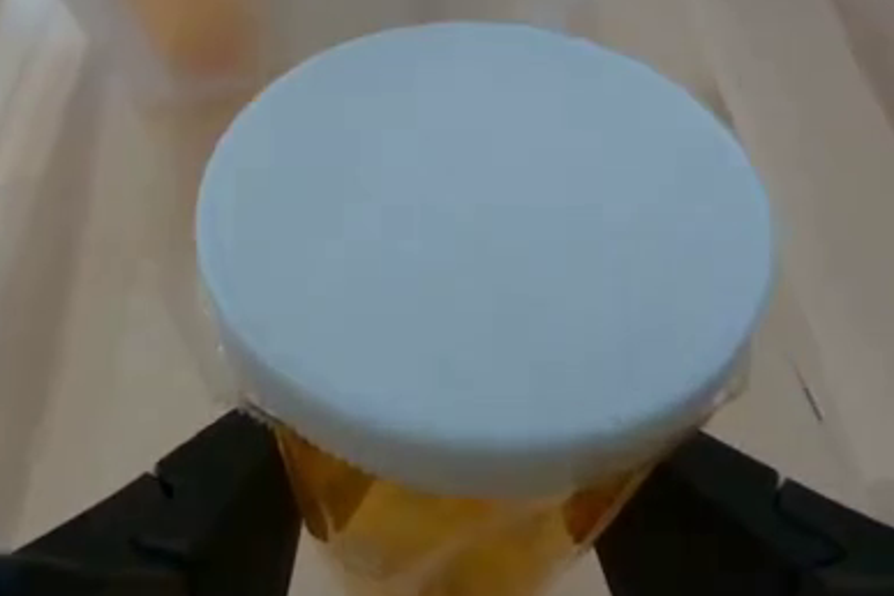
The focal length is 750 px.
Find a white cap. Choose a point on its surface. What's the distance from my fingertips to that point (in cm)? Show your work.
Where the fingertips would meet: at (455, 425), depth ≈ 11.0 cm
White cap: at (486, 209), depth ≈ 6.4 cm
Ahead = object depth - fingertip depth = 6.4 - 11.0 = -4.6 cm
Right of the fingertips ≈ -0.2 cm
Down from the fingertips ≈ -2.6 cm
Straight-line distance = √(ahead² + right² + down²) = √((-4.6)² + (-0.2)² + (-2.6)²) = 5.3 cm
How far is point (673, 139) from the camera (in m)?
0.07
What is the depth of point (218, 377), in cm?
20.4
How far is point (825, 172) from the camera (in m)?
0.21
